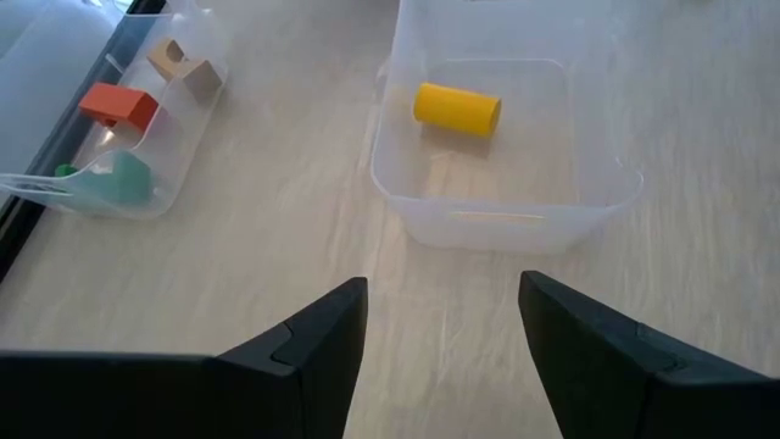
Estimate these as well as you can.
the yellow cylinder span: 62 millimeters.
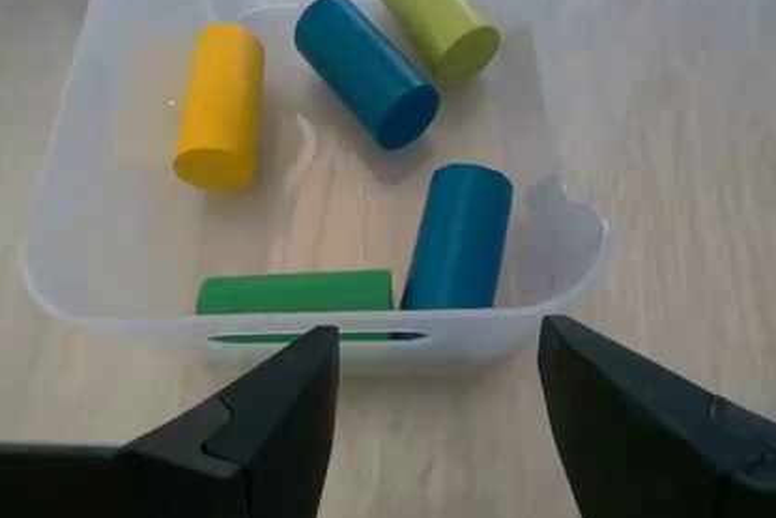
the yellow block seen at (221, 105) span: 67 millimeters.
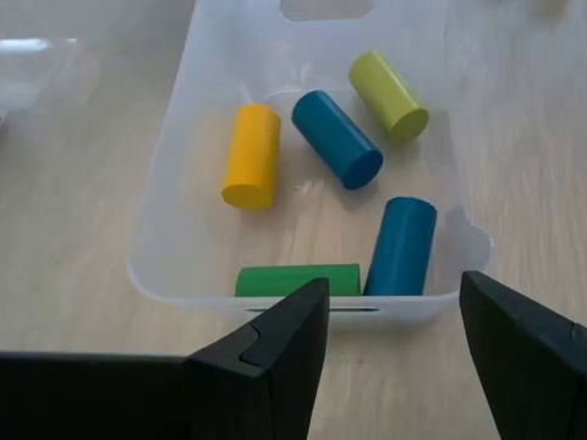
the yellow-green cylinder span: 64 millimeters.
